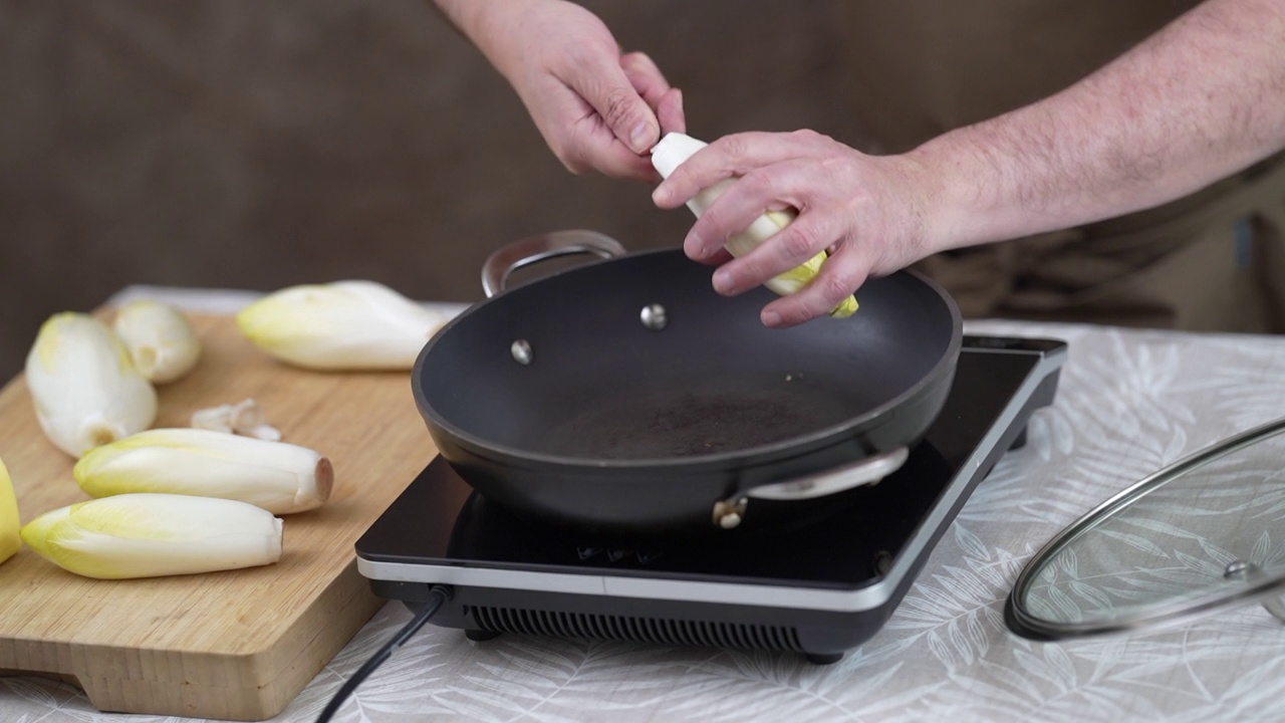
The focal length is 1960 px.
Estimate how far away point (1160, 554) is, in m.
1.01
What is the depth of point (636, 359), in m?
1.20
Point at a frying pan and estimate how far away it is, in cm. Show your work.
Position in the image: (674, 389)
Endpoints: (416, 393), (948, 389)
Size in pixels = sqrt((948 - 416)^2 + (393 - 389)^2) = 532 px
Real size ≈ 30.9 cm
Depth = focal length * real size / size in pixels = 1960 * 30.9 / 532 = 113.8 cm
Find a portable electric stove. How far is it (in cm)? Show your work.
Position in the image: (717, 567)
Endpoints: (377, 593), (1051, 398)
Size in pixels = sqrt((1051 - 377)^2 + (593 - 398)^2) = 702 px
Real size ≈ 36.0 cm
Depth = focal length * real size / size in pixels = 1960 * 36.0 / 702 = 100.5 cm
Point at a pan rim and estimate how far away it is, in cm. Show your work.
Position in the image: (689, 460)
Endpoints: (423, 413), (955, 363)
Size in pixels = sqrt((955 - 423)^2 + (413 - 363)^2) = 534 px
Real size ≈ 25.9 cm
Depth = focal length * real size / size in pixels = 1960 * 25.9 / 534 = 95.1 cm
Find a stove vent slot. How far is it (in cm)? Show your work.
Position in the image: (633, 630)
Endpoints: (472, 614), (798, 642)
Size in pixels = sqrt((798 - 472)^2 + (642 - 614)^2) = 327 px
Real size ≈ 16.8 cm
Depth = focal length * real size / size in pixels = 1960 * 16.8 / 327 = 100.7 cm
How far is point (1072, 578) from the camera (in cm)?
100.6
